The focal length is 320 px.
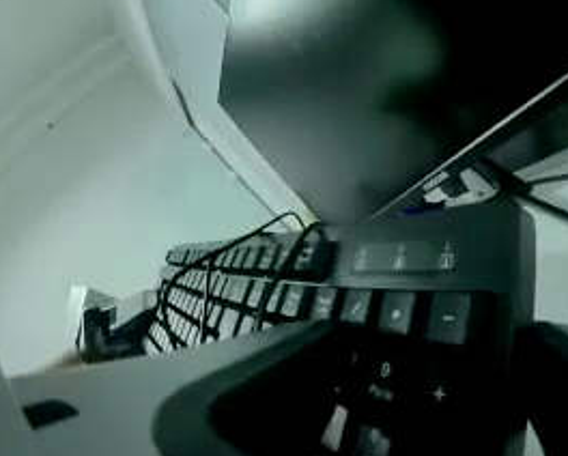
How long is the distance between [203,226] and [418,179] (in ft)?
9.250

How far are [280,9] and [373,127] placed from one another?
17.3 centimetres

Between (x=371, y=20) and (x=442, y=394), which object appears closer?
(x=442, y=394)

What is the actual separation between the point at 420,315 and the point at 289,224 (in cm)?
254.8

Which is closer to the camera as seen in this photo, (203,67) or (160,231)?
(203,67)

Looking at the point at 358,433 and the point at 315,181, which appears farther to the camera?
the point at 315,181

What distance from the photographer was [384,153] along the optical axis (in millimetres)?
349

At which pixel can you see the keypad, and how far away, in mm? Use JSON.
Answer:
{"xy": [392, 433], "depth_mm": 96}

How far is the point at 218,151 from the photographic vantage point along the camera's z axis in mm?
2958

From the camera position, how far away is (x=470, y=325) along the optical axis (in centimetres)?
8.3

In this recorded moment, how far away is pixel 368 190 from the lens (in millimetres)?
419

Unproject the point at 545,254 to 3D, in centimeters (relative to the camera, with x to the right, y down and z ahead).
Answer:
(22.5, 3.5, 22.9)

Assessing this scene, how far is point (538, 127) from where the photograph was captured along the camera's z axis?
285 millimetres

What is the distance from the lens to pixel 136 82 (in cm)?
315.7

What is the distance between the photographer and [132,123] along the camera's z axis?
3.127m

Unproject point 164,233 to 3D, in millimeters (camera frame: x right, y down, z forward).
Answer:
(-1032, 62, 3031)

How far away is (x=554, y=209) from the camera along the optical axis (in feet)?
0.757

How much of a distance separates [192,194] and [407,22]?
2962 mm
